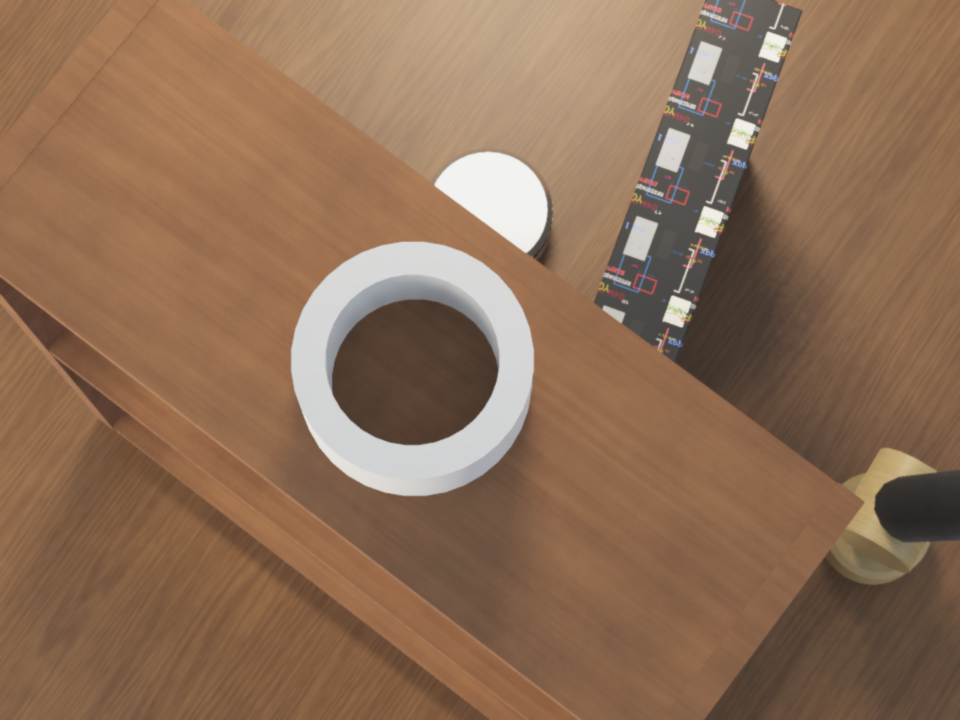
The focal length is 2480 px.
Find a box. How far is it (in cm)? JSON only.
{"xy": [695, 168], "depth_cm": 136.4}
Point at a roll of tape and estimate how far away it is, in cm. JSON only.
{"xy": [386, 286], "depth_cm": 109.9}
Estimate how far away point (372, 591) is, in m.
1.349
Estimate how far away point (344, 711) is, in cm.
159.0
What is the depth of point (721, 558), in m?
1.109
